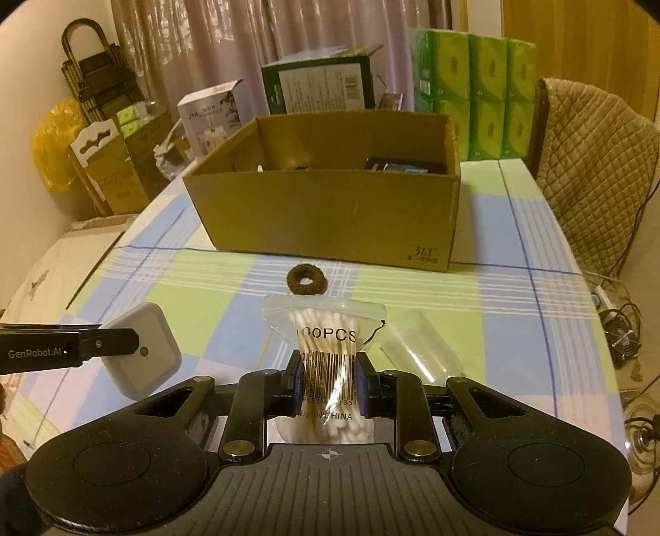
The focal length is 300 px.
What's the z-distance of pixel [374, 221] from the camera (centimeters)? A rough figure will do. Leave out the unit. 33
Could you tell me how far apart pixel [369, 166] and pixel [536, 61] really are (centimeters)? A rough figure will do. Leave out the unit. 50
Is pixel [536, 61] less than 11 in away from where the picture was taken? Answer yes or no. No
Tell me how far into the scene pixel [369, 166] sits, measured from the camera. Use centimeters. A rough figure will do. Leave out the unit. 46
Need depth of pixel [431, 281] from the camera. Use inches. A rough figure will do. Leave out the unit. 14
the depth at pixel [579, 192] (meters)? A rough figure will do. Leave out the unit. 0.56
